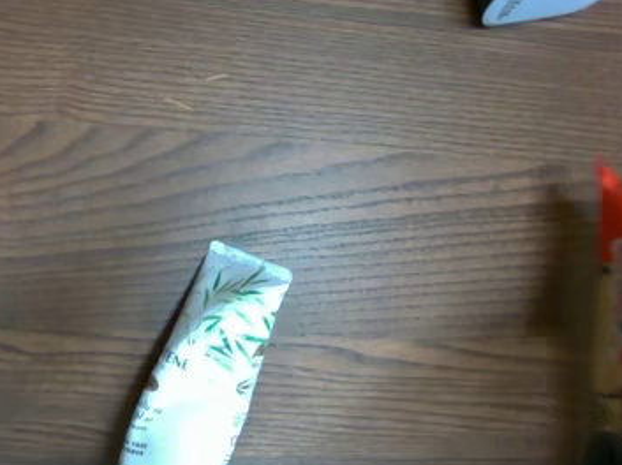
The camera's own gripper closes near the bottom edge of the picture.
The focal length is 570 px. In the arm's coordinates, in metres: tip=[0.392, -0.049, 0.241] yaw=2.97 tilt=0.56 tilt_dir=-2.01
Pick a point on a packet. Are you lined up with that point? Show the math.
Packet: pixel (187, 420)
Spot straight below the gripper: (200, 357)
Gap right in the image ≈ -0.006 m
Gap up in the image ≈ -0.032 m
Image right, in the arm's axes = (cos(yaw), sin(yaw)) = (cos(2.97), sin(2.97)) = (-0.985, 0.171)
Image up, in the arm's axes = (-sin(yaw), cos(yaw)) = (-0.171, -0.985)
Move = gap right × image right + gap up × image up = -0.006 × (-0.985, 0.171) + (-0.032) × (-0.171, -0.985) = (0.011, 0.030) m
Goal = tip + move = (0.392, -0.049) + (0.011, 0.030) = (0.403, -0.019) m
Distance to move = √(0.011² + 0.030²) = 0.032 m
Lined up (within 0.02 m)? 0.032 ≥ 0.02, so no
